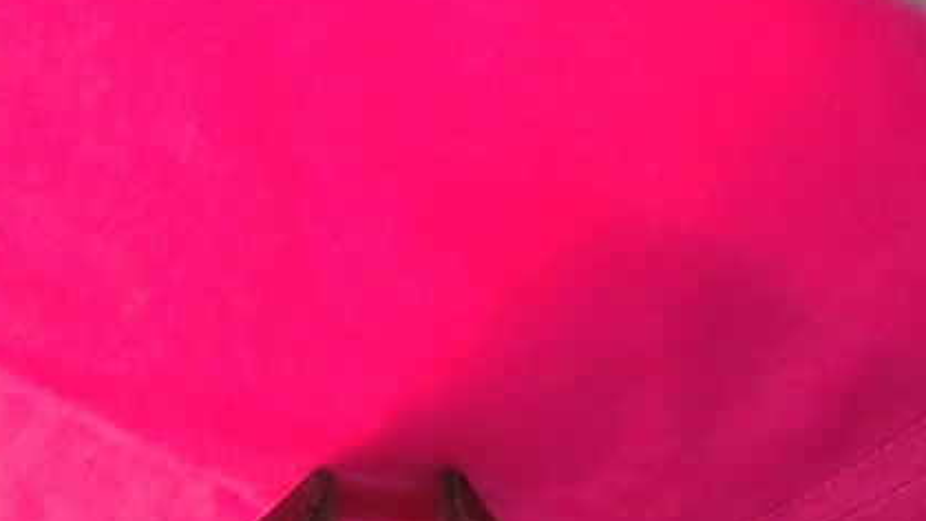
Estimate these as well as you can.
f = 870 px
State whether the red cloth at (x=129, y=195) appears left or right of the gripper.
Left.
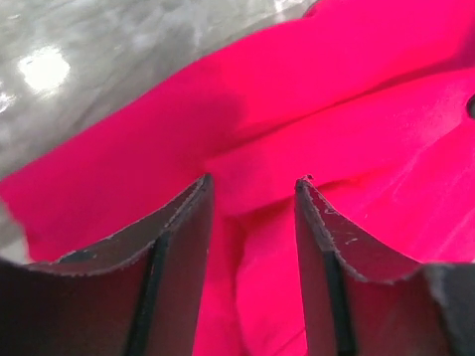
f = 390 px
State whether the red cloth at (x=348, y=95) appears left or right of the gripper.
Right.
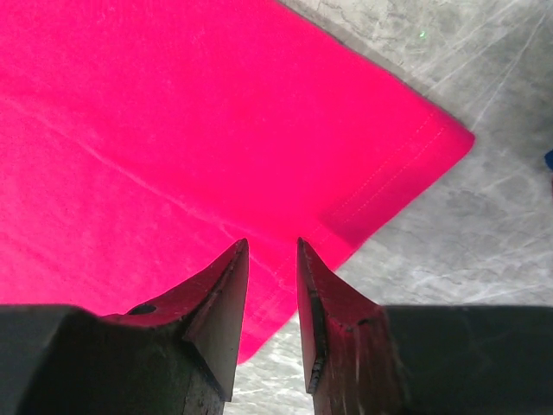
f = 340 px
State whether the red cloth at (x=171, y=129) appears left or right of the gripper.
Left.
